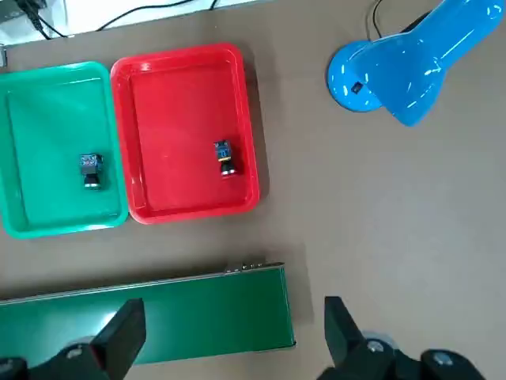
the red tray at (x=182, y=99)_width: 259mm
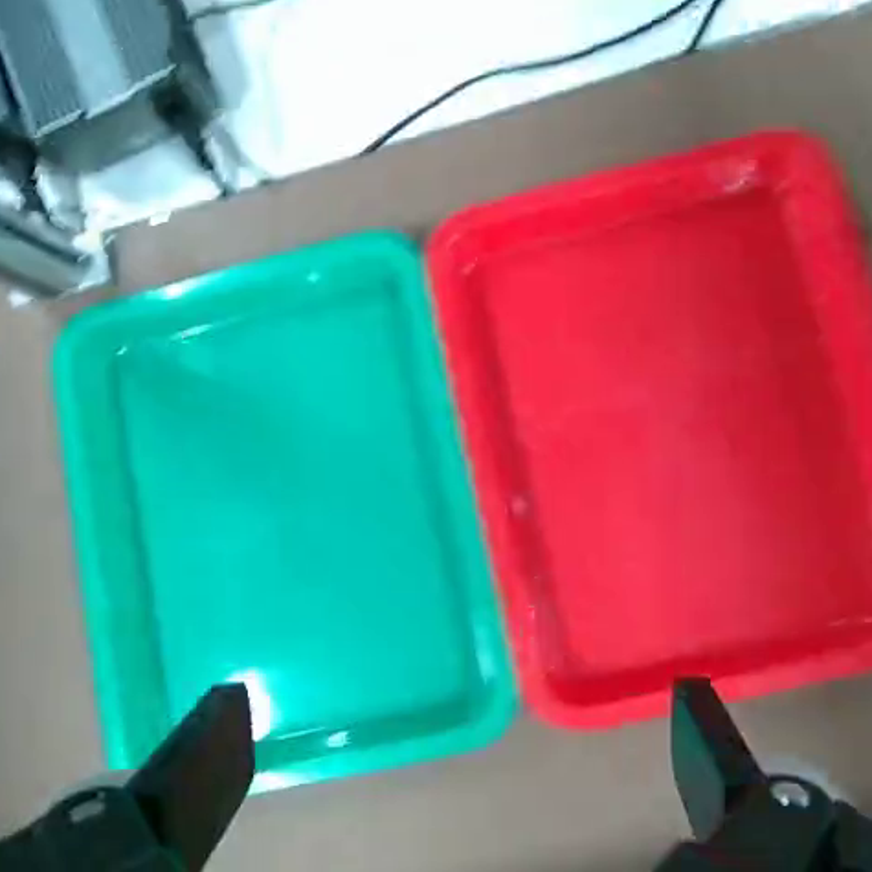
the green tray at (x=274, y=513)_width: 262mm
